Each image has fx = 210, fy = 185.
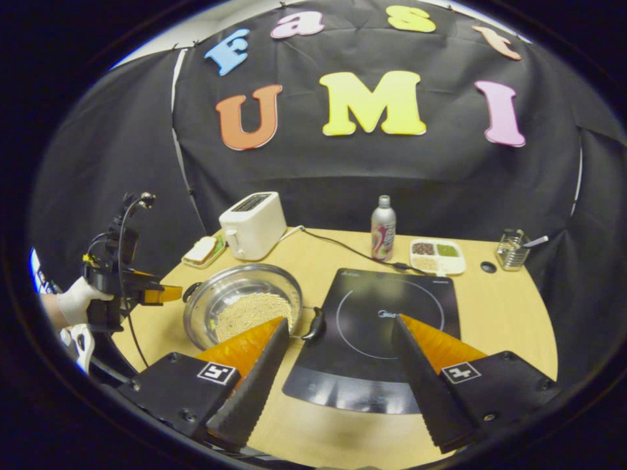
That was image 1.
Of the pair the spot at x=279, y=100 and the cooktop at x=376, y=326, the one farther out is the spot at x=279, y=100.
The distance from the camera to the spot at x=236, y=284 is 477 mm.
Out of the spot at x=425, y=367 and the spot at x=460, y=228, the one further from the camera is the spot at x=460, y=228.
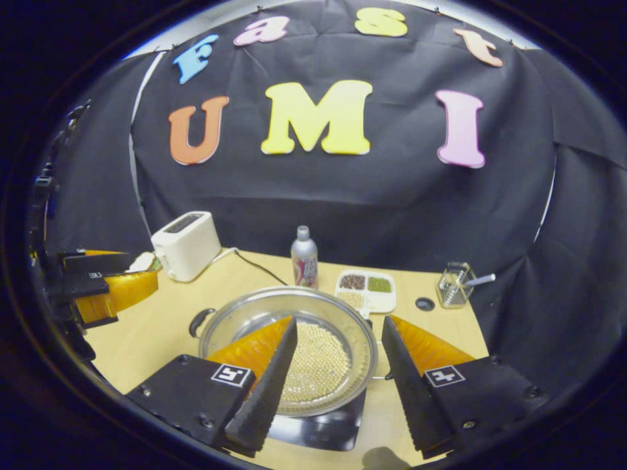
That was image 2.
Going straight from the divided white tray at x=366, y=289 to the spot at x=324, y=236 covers 262 mm.
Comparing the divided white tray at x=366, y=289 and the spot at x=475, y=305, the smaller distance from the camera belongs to the divided white tray at x=366, y=289.
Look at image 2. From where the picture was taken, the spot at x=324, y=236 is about 711 mm away.
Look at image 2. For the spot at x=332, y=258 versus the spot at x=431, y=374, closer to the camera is the spot at x=431, y=374.
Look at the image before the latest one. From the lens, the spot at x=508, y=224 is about 542 mm away.
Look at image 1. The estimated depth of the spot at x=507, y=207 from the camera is 515 mm.
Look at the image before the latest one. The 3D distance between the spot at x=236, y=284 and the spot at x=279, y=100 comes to 716 mm.
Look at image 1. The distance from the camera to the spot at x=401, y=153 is 592 mm.
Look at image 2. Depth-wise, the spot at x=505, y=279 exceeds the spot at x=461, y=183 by 81 mm.
